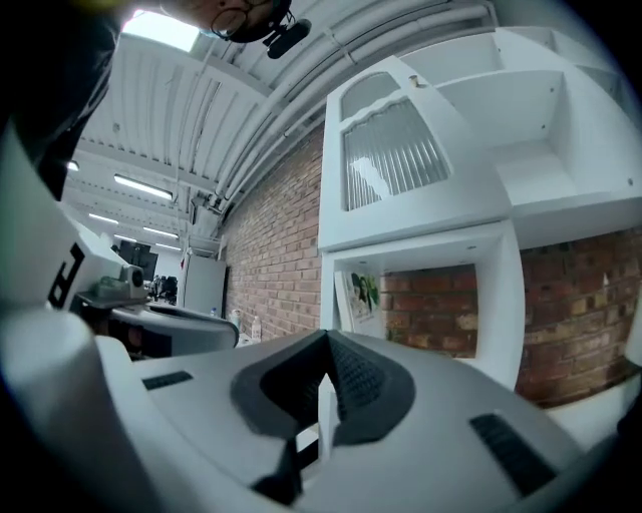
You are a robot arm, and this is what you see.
The depth of the spot at pixel (x=236, y=272) exceeds that of the thin book at (x=360, y=300) by 136.9 cm.
As far as I can tell, the spot at pixel (x=378, y=253) is 22.5 cm from the camera.
Between the spot at pixel (x=362, y=254) and the spot at pixel (x=206, y=342), the lens is nearest to the spot at pixel (x=206, y=342).
In the real scene, the spot at pixel (x=378, y=253) and the thin book at (x=360, y=300) are separated by 10.0 cm, point to point.
In the depth comparison of the spot at pixel (x=244, y=196) and the spot at pixel (x=416, y=126), the closer one is the spot at pixel (x=416, y=126).
From the viewpoint of this photo, the spot at pixel (x=237, y=306) is 144.7 cm away.
